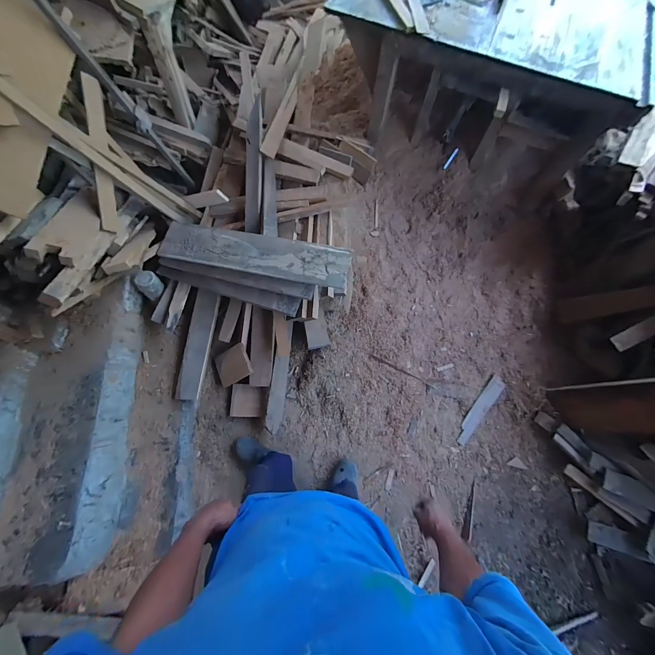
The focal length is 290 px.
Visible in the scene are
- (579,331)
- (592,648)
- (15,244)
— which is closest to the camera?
(15,244)

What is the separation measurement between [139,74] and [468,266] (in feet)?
7.438

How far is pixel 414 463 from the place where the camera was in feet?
4.459

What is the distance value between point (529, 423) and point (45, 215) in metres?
2.156

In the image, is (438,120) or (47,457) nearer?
(47,457)

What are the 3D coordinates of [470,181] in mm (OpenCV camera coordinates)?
(757, -770, 1544)

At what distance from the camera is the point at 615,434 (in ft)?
4.102

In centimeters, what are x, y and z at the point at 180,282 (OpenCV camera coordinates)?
(-72.6, -22.4, 144.5)

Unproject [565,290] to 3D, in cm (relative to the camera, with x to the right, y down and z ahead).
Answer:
(134.0, -20.7, 164.3)

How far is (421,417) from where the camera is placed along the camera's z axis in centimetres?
138.1

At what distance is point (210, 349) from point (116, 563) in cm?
95.5

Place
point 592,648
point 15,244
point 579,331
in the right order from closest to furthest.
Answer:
point 15,244, point 592,648, point 579,331

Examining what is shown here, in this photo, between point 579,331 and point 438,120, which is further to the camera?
point 579,331

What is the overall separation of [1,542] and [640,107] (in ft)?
9.621

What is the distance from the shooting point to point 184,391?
140.5cm

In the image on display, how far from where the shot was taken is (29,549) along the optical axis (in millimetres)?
1129

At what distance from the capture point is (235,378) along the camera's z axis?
144.0cm

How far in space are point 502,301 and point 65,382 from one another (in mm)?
2118

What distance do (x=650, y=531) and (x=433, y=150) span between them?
73.52 inches

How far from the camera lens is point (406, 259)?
1.570 metres

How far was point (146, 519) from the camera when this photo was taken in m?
1.270

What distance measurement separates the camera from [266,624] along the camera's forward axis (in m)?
0.240
